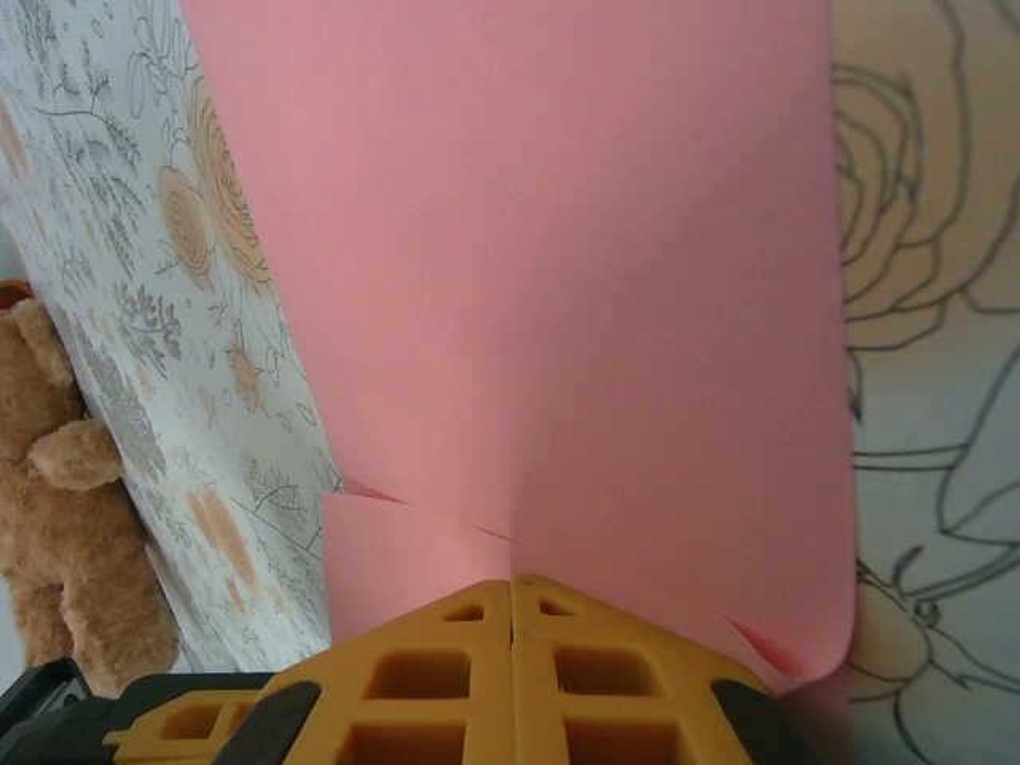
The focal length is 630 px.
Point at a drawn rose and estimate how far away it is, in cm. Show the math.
Position in the image: (179, 200)
Edges: (171, 169), (200, 287)
Size in pixels = √((200 − 171)² + (287 − 169)²) = 122 px
True size ≈ 2.9 cm
Depth = focal length × true size ÷ size in pixels = 630 × 2.9 ÷ 122 = 15.0 cm
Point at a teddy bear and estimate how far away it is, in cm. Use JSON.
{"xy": [86, 596], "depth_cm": 43.9}
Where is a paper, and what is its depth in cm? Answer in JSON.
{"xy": [558, 270], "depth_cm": 6.5}
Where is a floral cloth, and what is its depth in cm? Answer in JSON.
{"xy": [129, 219], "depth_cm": 18.6}
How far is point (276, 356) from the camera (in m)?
0.135
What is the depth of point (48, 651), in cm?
46.4
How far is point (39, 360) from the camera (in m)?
0.457
